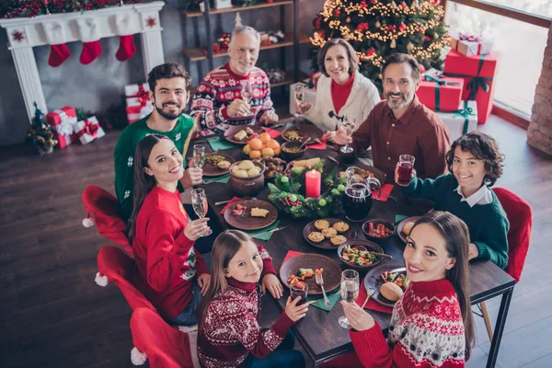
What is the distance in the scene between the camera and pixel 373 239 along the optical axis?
7.48ft

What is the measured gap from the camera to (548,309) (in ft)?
10.1

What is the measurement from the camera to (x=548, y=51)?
4.58 metres

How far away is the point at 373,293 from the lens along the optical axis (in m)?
2.01

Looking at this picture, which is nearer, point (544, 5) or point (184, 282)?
point (184, 282)

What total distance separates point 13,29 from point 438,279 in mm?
4427

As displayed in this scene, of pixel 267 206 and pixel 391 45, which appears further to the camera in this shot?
pixel 391 45

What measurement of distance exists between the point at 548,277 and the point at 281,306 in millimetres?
2107

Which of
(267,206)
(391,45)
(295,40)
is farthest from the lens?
(295,40)

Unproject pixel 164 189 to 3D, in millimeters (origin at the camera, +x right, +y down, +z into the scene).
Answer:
(-486, 22, 2334)

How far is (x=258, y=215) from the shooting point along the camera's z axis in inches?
98.7

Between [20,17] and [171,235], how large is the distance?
136 inches

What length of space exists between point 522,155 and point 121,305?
140 inches

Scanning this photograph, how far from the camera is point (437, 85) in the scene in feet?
16.0

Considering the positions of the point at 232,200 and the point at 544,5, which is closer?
the point at 232,200

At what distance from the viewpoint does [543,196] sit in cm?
412

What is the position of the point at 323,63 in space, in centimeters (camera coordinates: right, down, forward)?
(31, -79, 353)

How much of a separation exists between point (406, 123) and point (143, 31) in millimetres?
3224

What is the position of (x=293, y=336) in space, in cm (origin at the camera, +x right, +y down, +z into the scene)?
(8, 68, 238)

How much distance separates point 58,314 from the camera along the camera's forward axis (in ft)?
10.5

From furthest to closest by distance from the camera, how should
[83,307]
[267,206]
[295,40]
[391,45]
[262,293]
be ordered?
[295,40] → [391,45] → [83,307] → [267,206] → [262,293]

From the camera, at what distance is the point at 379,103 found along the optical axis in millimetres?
3117

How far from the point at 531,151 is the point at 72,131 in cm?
431
